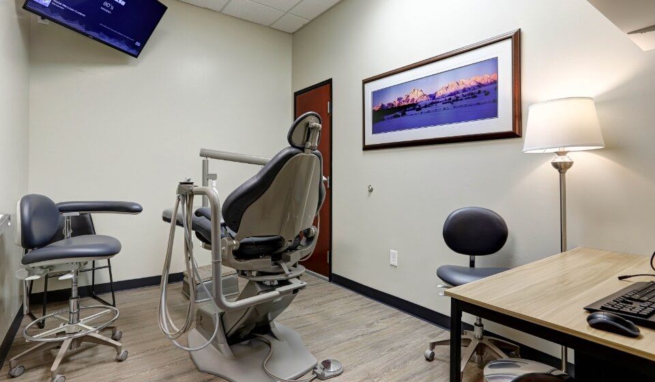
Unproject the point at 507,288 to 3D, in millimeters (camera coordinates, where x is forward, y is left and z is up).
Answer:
(1043, -572, -310)

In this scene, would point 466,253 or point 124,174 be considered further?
point 124,174

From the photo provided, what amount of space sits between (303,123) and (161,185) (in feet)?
7.28

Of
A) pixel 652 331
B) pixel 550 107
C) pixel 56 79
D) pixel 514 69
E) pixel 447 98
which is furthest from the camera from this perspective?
pixel 56 79

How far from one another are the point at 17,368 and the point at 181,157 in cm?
202

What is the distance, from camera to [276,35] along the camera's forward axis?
386 centimetres

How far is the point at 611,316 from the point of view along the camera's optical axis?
77cm

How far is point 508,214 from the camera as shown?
199cm

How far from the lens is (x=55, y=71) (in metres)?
2.72

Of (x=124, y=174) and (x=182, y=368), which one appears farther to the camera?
(x=124, y=174)

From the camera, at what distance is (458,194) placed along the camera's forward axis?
223cm

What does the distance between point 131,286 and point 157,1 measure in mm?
2559

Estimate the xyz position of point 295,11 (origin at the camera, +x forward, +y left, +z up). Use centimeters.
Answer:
(340, 33, 185)

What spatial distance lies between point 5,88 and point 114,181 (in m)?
1.18

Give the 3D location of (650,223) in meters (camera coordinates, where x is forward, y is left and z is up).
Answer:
(1.49, -1.47, -0.15)

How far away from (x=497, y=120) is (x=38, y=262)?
2595 mm

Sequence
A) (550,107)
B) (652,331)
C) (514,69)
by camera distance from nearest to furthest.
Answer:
(652,331), (550,107), (514,69)

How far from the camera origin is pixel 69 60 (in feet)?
9.09

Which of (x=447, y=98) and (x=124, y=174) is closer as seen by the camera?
(x=447, y=98)

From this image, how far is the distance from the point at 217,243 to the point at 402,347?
1352 mm

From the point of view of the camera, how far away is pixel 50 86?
2695 mm

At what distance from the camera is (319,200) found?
6.03 feet

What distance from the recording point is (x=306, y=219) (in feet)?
5.66
